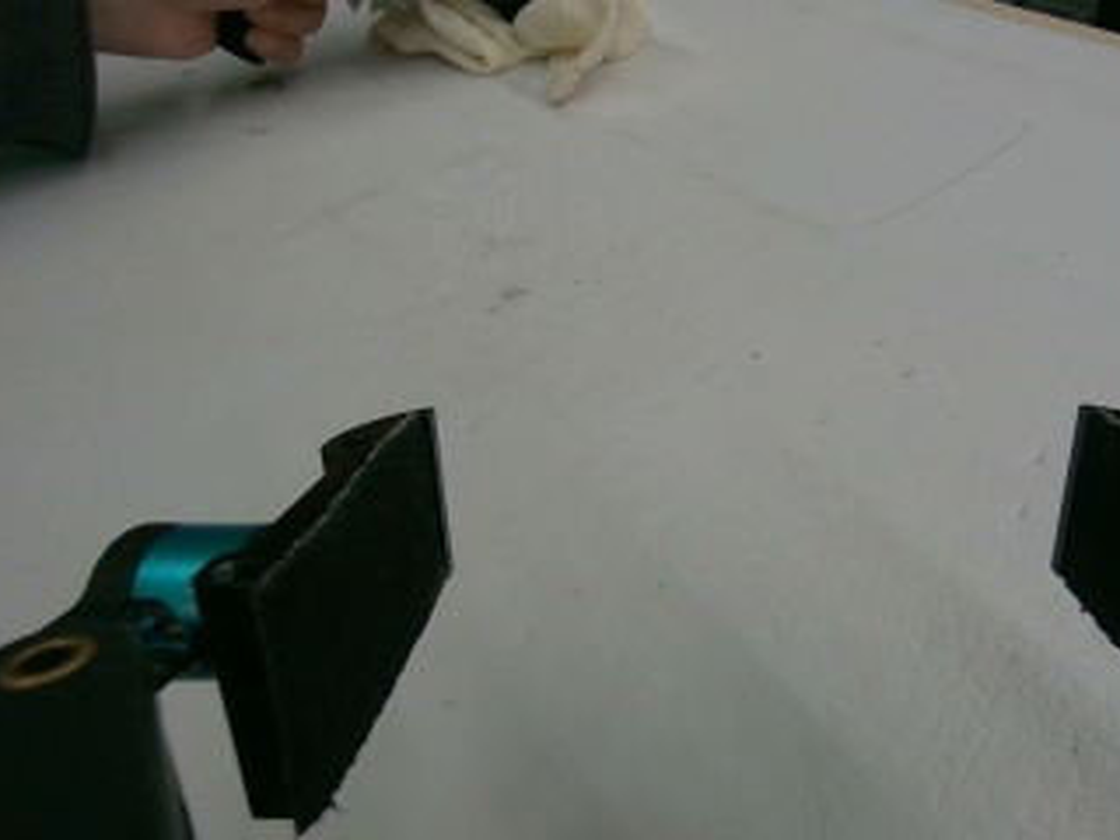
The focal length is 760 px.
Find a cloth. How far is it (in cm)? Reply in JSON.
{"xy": [572, 36], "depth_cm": 35.8}
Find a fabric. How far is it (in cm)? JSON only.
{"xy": [8, 43], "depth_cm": 28.7}
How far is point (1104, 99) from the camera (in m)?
0.34
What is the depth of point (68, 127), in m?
0.31
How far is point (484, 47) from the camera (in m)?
0.37
